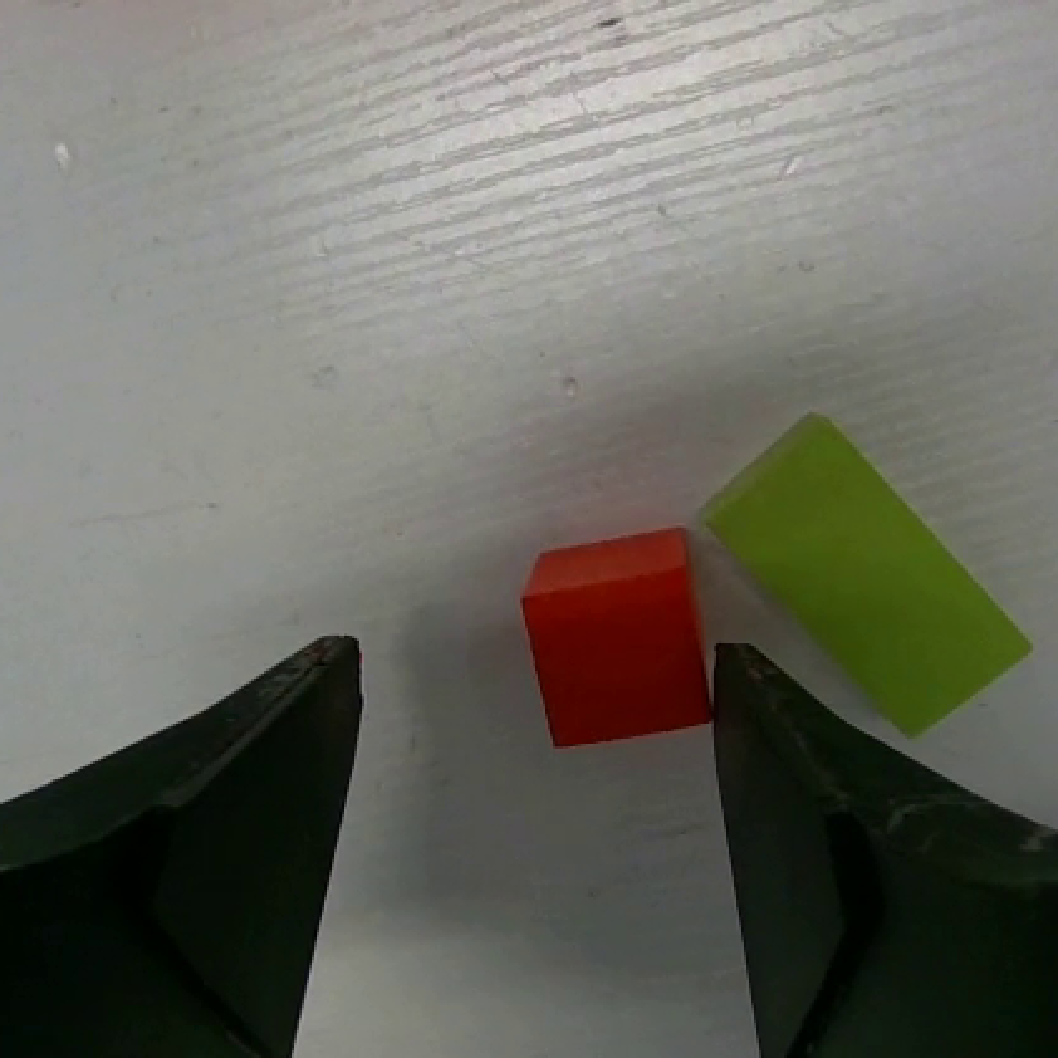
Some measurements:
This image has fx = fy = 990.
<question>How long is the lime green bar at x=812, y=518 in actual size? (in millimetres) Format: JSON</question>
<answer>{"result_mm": 51}</answer>
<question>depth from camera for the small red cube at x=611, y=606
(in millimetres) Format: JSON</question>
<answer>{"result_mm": 145}</answer>
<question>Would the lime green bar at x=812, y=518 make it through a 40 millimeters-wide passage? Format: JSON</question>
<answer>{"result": true}</answer>
